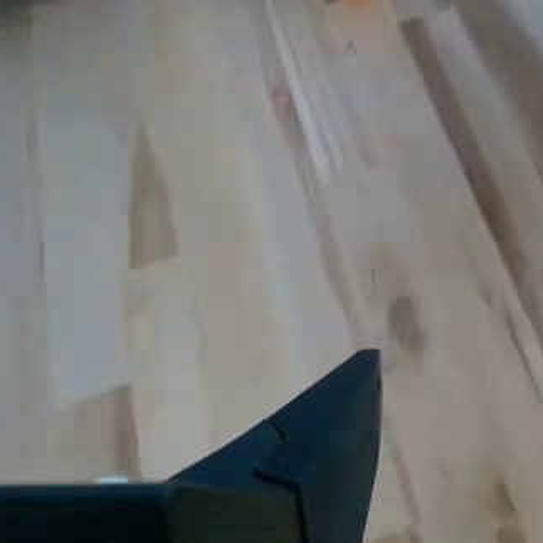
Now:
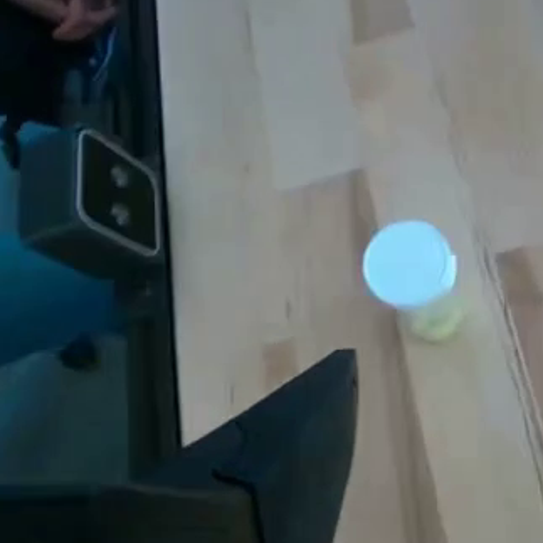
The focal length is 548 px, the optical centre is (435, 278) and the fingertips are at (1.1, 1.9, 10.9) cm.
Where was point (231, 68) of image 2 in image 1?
[25, 288]
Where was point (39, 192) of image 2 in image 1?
out of view
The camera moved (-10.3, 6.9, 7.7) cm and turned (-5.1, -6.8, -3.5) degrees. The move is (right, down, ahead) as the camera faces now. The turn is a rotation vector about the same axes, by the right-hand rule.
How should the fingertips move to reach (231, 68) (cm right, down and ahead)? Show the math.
Match in image 1: (25, 288)
Lens distortion: small
Without the rotation = (25, 288) rotated by (5.1, 6.8, 3.5) degrees = (119, 219)
Parallax in y = 219 - 68 = 151 px
Pixels from centre = 219 - 278 = -59 px
Depth = (focal length * move down - pixels from centre * move ahead) / parallax = (548 * 6.9 - (-59) * 7.7) / 151 = (3781.2 - (-454.3)) / 151 = 4235.5 / 151 = 28.0 cm
Right of the camera ~ -10.5 cm
Down from the camera ~ -10.9 cm
Offset = (right, down, depth) - fingertips = (-10.5, -10.9, 28.0) - (1.1, 1.9, 10.9) = (-11.6, -12.8, 17.1) cm
Would closing now pinch that exact spot? no
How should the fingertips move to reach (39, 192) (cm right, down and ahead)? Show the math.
Match in image 1: out of view, so can't triangulate
Estimated depth ~ 19.5 cm
Right of the camera ~ -14.3 cm
Down from the camera ~ -3.1 cm
Offset = (right, down, depth) - fingertips = (-14.3, -3.1, 19.5) - (1.1, 1.9, 10.9) = (-15.4, -5.0, 8.6) cm
Would closing now pinch that exact spot? no
